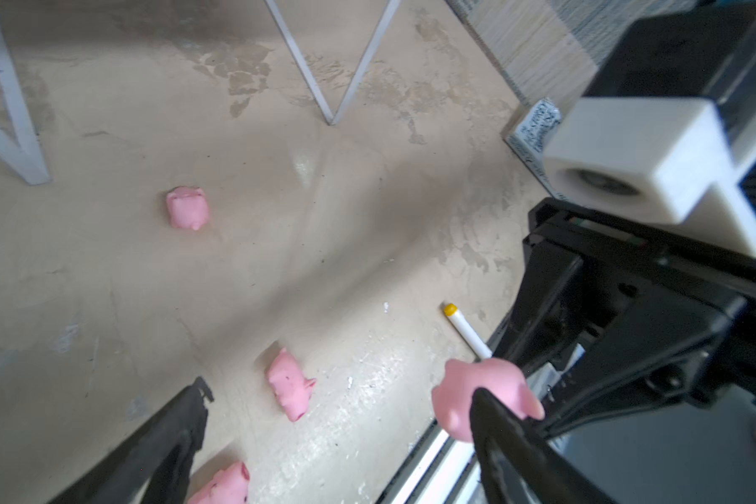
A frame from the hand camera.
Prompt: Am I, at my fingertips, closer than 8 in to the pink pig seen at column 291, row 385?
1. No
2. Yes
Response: 2

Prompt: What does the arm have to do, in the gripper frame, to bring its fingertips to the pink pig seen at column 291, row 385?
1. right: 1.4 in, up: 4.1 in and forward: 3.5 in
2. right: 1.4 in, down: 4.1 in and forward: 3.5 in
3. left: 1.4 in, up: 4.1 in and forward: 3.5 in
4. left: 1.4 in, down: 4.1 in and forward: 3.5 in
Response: 4

